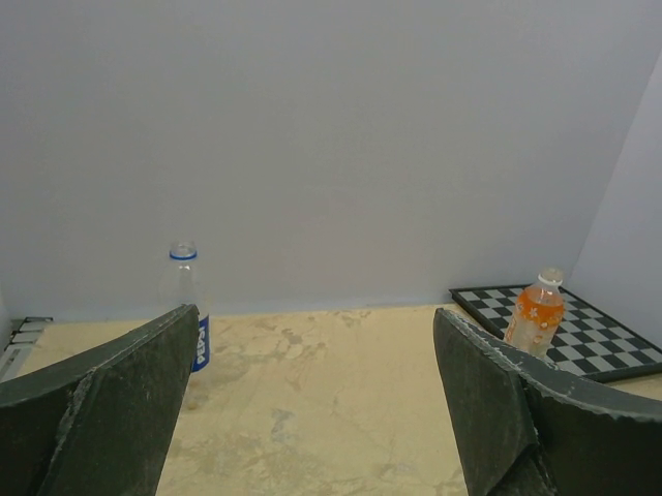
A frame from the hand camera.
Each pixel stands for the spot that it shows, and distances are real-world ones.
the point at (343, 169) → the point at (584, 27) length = 51.9 centimetres
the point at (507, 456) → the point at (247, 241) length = 67.9 centimetres
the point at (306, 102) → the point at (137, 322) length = 47.7 centimetres
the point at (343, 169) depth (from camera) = 72.6 centimetres
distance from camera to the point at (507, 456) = 8.8 centimetres
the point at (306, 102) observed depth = 65.8 centimetres
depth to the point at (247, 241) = 73.3 centimetres
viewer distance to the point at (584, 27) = 73.5 centimetres
